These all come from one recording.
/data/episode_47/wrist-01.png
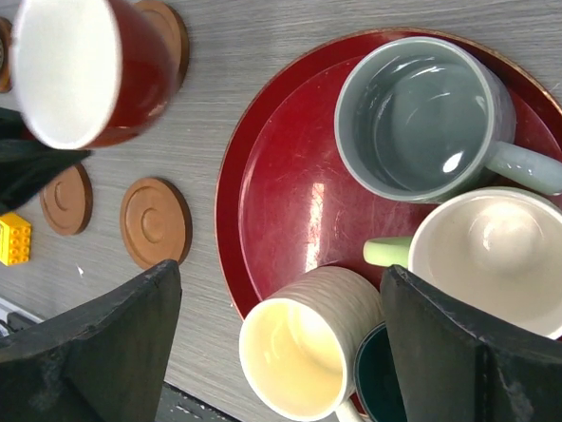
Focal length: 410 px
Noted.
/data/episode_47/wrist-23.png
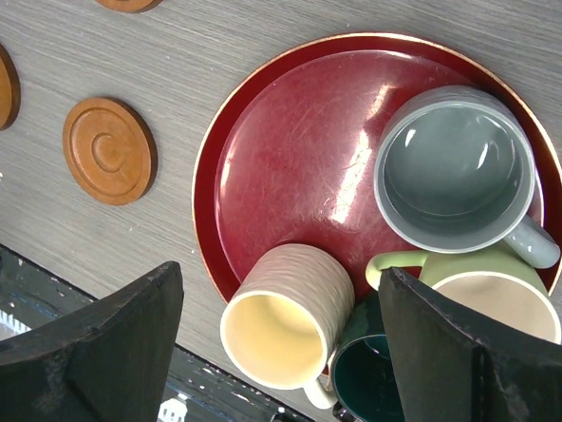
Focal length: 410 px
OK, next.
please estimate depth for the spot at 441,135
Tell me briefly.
The camera is 0.304 m from the spot at 441,135.

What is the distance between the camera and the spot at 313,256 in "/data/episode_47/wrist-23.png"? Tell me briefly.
Estimated at 0.357 m.

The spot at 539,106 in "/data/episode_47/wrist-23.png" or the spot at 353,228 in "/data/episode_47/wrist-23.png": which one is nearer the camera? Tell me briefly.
The spot at 539,106 in "/data/episode_47/wrist-23.png" is closer to the camera.

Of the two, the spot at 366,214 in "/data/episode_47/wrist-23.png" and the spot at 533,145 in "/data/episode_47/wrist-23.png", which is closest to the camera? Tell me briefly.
Pretty sure it's the spot at 533,145 in "/data/episode_47/wrist-23.png".

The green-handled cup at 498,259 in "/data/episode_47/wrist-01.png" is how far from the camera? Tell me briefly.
I'd estimate 0.236 m.

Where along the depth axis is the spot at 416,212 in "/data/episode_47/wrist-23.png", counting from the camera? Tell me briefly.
Depth: 0.312 m.

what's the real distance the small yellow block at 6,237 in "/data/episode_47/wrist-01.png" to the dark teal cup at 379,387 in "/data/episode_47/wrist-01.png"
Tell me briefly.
They're about 0.590 m apart.

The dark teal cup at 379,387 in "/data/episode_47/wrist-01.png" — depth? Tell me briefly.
About 0.266 m.

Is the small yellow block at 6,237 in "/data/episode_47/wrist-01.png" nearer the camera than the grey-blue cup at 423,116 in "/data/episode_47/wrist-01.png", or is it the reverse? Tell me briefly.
the grey-blue cup

